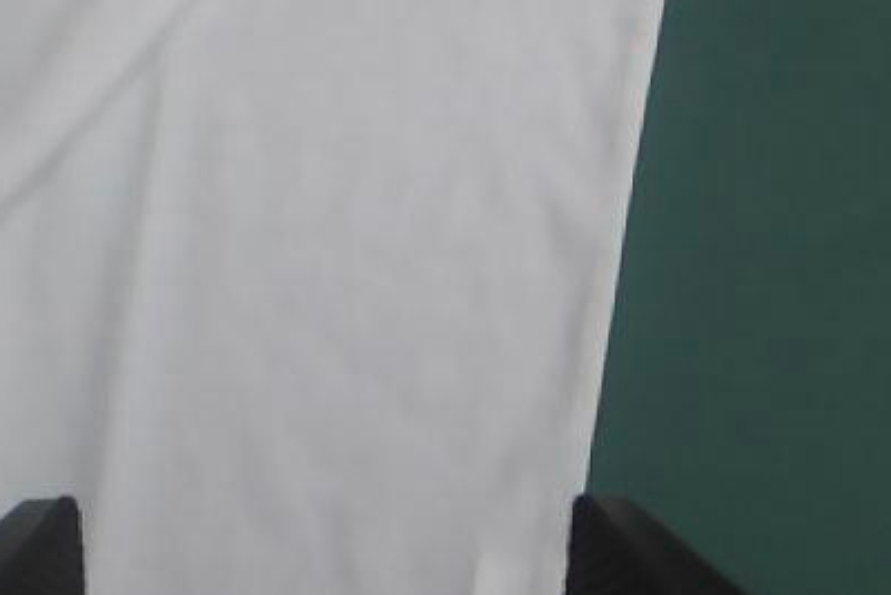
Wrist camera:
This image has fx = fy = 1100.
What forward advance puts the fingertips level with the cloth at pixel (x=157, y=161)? 18.5 centimetres
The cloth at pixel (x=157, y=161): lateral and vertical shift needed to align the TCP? 4.2 centimetres to the left, then 0.0 centimetres up
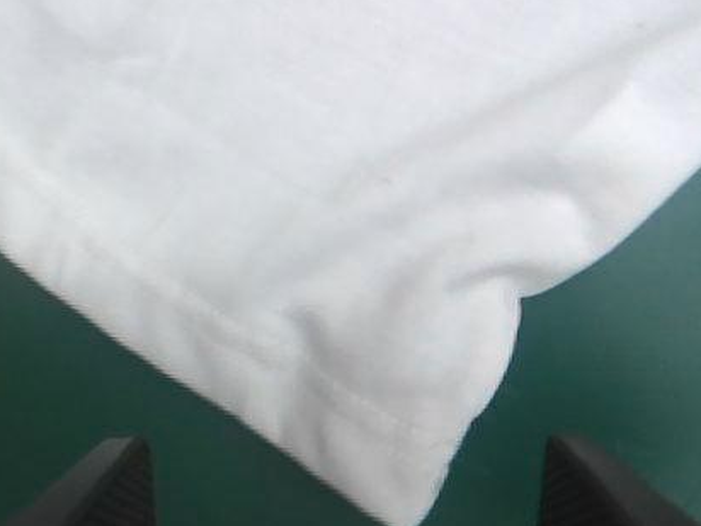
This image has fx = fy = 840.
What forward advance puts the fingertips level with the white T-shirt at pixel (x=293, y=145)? 8.0 centimetres
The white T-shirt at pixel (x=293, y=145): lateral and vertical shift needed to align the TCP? 1.0 centimetres to the left, then 3.5 centimetres up
